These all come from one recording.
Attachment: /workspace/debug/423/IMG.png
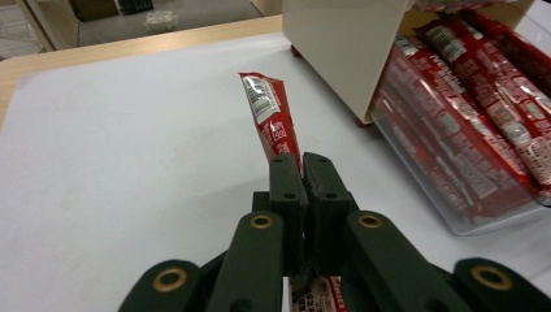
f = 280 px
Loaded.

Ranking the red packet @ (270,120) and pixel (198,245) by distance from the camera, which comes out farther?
Pixel (198,245)

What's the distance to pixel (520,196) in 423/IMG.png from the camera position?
Roughly 5.2 inches

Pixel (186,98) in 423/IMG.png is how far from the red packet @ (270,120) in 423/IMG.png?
Roughly 5.7 inches

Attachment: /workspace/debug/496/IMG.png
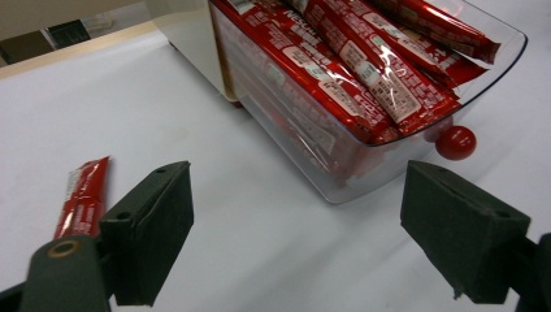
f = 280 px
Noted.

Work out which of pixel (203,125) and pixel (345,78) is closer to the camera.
Pixel (345,78)

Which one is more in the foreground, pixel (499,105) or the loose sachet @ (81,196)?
The loose sachet @ (81,196)

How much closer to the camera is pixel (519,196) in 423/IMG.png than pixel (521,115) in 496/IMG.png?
2.4 inches

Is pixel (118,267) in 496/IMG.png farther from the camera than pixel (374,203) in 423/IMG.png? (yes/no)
No

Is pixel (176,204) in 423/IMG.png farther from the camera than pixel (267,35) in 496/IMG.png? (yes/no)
Yes

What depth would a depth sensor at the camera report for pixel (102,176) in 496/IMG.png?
Roughly 6.8 inches

